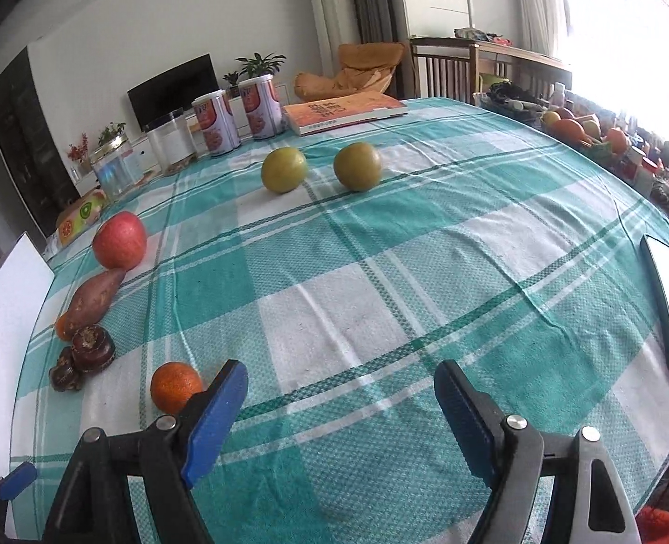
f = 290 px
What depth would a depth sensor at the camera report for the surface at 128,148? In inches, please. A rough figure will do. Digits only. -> 16
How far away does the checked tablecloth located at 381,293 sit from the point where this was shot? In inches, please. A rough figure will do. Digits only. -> 7
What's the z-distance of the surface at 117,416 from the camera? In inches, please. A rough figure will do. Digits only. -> 5
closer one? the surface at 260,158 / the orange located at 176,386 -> orange located at 176,386
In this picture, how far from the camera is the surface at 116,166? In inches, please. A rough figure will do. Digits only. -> 16
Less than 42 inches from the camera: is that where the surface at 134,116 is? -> no
